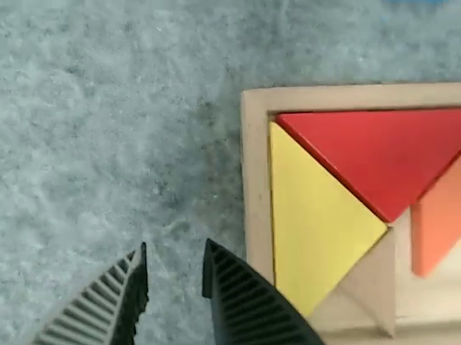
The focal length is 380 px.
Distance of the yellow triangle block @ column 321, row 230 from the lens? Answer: 0.165 m
